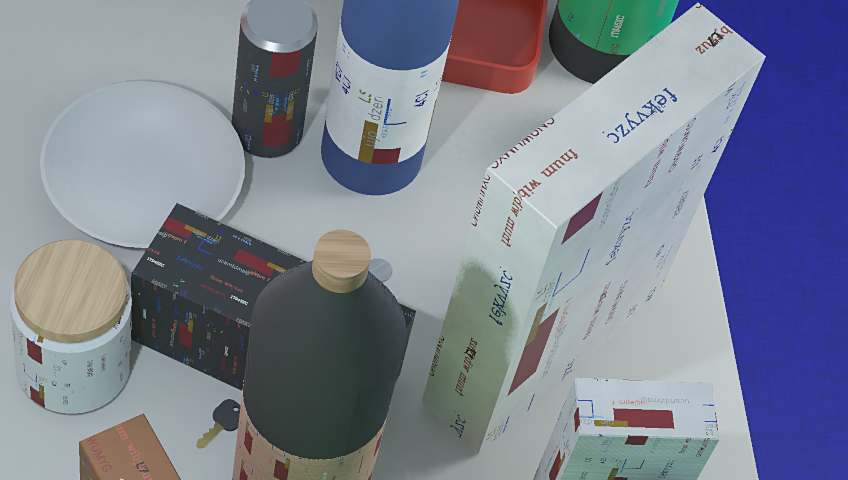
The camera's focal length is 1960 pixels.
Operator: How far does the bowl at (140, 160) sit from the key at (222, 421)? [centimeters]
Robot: 22 cm
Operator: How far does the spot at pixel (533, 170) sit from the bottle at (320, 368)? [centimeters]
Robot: 17 cm
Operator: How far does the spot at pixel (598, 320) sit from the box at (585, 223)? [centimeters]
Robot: 21 cm
